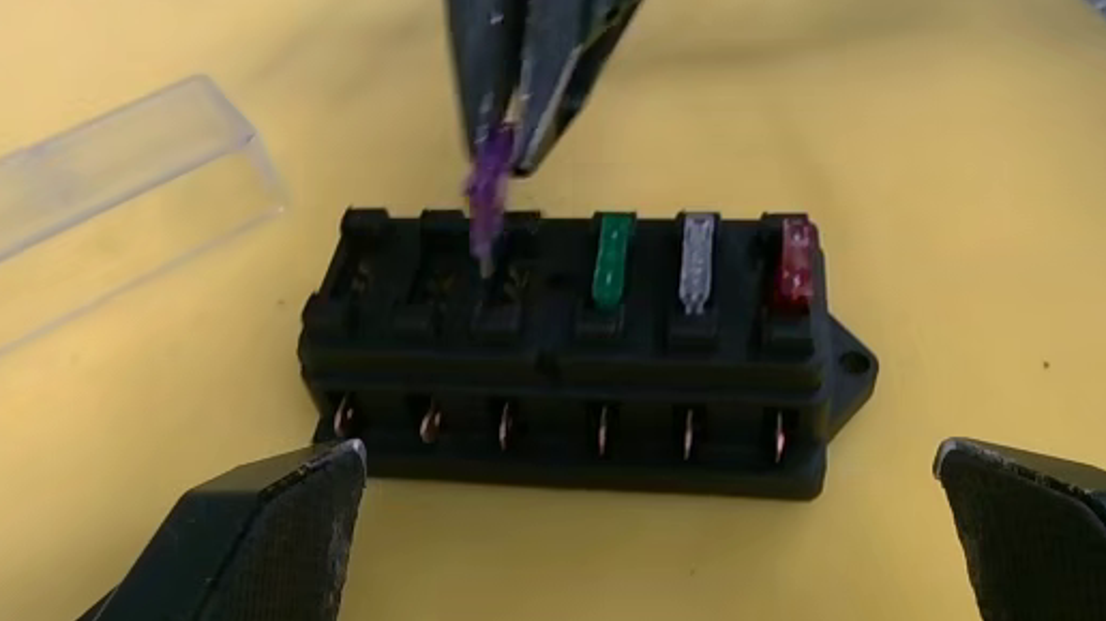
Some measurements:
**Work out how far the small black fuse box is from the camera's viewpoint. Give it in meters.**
0.14

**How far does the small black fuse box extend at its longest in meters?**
0.10

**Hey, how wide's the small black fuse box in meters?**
0.05

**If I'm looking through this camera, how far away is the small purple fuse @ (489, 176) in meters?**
0.14

